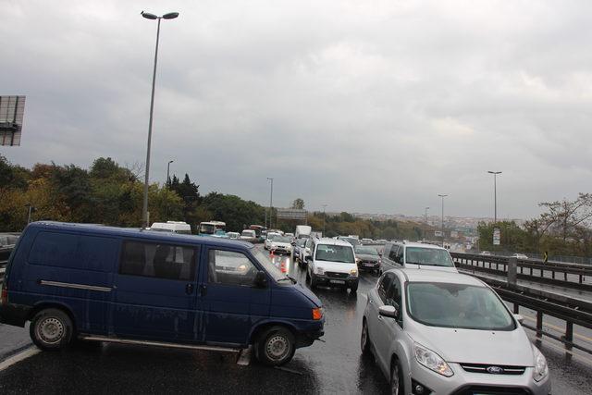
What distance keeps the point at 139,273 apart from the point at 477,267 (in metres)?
30.8

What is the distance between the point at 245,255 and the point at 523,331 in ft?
12.9

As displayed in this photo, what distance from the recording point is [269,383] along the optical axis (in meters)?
6.14

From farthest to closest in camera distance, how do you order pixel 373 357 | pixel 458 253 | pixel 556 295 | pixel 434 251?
pixel 458 253 → pixel 434 251 → pixel 556 295 → pixel 373 357

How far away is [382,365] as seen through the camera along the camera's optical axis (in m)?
6.31

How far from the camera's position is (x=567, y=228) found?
62.2 metres

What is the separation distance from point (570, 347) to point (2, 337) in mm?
10365

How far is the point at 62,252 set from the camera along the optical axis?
7.07m

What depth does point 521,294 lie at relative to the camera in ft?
37.1

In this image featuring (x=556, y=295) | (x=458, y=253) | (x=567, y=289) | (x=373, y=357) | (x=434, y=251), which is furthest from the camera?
(x=458, y=253)

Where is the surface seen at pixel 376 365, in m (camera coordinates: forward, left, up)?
(7.31, -1.26, -2.61)

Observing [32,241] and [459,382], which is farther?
[32,241]

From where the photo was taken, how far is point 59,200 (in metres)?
39.2

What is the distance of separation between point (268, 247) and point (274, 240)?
7.44ft

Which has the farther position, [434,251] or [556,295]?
[434,251]

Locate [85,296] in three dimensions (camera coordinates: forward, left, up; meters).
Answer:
(6.92, 3.09, -1.45)

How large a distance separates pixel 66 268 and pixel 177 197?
56.0 m

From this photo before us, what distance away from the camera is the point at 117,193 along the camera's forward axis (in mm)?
47625

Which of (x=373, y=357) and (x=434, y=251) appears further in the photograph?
(x=434, y=251)

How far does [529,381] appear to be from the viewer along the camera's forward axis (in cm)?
476

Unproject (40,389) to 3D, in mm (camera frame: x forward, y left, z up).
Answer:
(5430, 2949, -2218)

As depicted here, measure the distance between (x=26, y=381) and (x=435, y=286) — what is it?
534 cm

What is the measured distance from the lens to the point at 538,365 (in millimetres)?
5043
